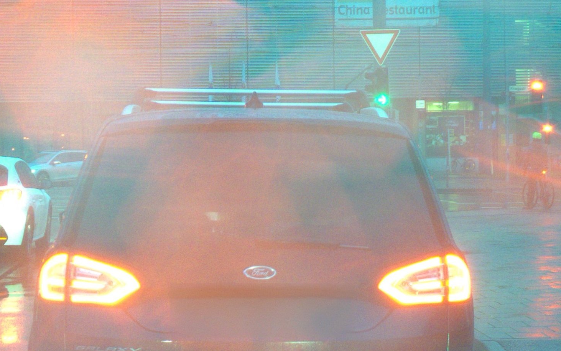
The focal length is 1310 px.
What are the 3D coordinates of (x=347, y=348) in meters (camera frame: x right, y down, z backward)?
(0.24, 0.62, -4.71)

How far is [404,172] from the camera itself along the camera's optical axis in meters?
4.83

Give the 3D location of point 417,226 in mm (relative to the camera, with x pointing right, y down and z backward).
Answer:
(497, 183, -4775)

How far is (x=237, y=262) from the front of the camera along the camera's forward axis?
477 centimetres

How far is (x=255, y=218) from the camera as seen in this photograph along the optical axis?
4.76m

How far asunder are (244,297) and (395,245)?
0.58 metres

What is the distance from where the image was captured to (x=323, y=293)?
15.6 ft

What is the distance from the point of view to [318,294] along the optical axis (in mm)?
4736

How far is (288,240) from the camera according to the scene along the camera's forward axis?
4.75 meters

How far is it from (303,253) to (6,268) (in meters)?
13.7

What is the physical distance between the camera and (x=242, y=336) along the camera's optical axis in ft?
15.3

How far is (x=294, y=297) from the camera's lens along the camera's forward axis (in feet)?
15.5

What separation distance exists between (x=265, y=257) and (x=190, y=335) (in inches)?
15.9

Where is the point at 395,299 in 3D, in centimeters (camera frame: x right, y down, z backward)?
(42, 45, -482)

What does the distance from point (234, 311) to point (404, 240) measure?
661mm

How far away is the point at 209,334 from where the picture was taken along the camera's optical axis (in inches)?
187

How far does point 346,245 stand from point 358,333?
320 mm

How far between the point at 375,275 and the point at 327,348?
1.05 ft
